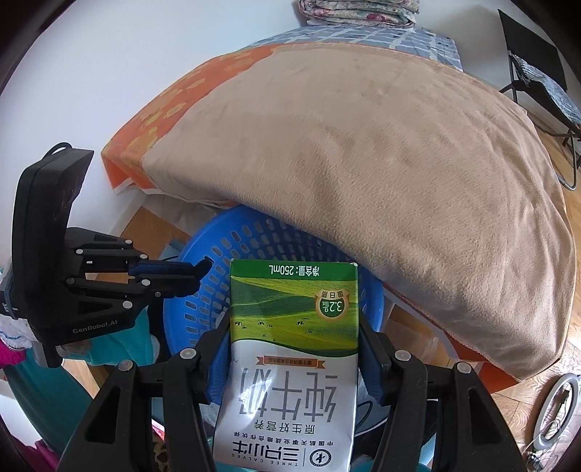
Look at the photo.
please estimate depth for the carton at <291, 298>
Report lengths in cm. 9.7 cm
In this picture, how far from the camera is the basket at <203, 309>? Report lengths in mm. 309 mm
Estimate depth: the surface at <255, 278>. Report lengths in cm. 10.1 cm
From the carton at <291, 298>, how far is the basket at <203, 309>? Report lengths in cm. 25.8 cm
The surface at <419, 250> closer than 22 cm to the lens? yes
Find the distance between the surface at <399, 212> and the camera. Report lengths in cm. 17.0 cm
